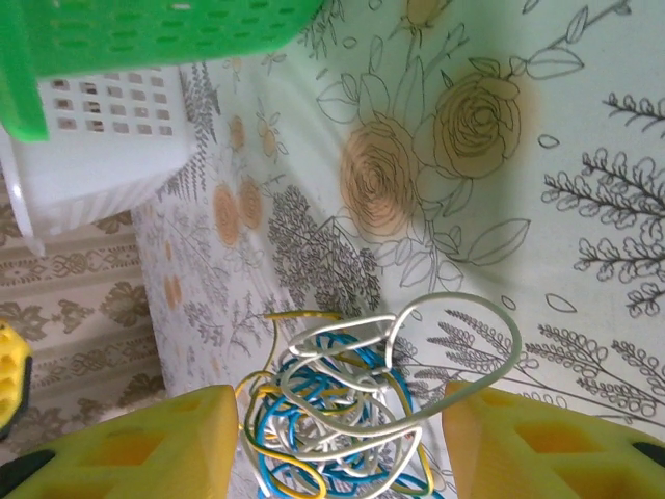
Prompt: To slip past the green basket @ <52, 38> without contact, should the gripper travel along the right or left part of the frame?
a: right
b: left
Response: a

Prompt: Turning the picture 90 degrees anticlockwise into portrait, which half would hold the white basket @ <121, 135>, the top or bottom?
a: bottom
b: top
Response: a

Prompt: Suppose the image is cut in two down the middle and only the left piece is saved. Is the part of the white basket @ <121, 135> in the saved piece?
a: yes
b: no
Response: a

